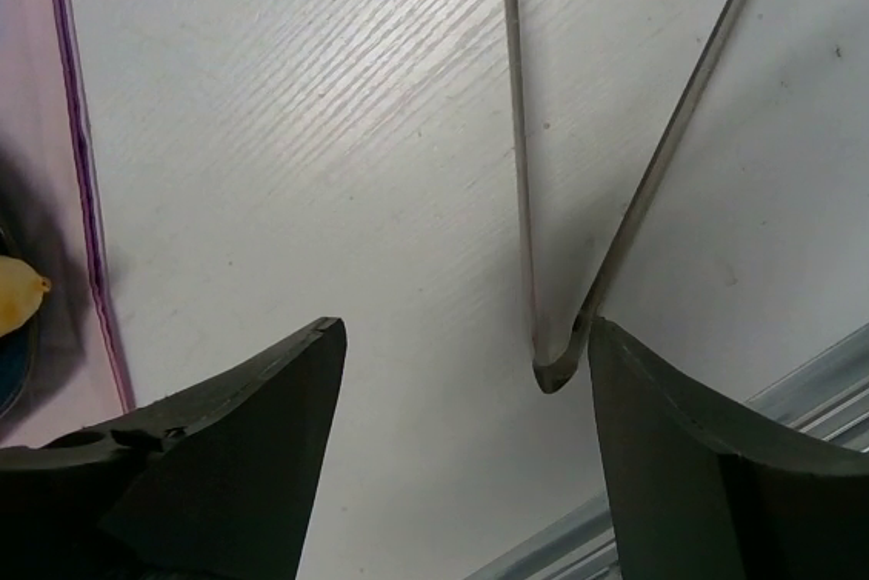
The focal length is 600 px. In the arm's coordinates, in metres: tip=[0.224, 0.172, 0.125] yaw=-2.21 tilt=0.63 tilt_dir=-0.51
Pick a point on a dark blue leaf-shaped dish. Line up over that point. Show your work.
Dark blue leaf-shaped dish: at (19, 348)
Spot straight below the gripper: (503, 237)
Gap right in the image ≈ -0.206 m
Gap up in the image ≈ -0.047 m
Image right, in the arm's axes = (cos(yaw), sin(yaw)) = (cos(-2.21), sin(-2.21)) = (-0.597, -0.803)
Image up, in the arm's axes = (-sin(yaw), cos(yaw)) = (0.803, -0.597)
Move = gap right × image right + gap up × image up = -0.206 × (-0.597, -0.803) + (-0.047) × (0.803, -0.597) = (0.085, 0.193) m
Target = tip + move = (0.224, 0.172) + (0.085, 0.193) = (0.309, 0.365) m
Length of the move = √(0.085² + 0.193²) = 0.211 m
Lined up already (within 0.02 m)? 0.211 ≥ 0.02, so no
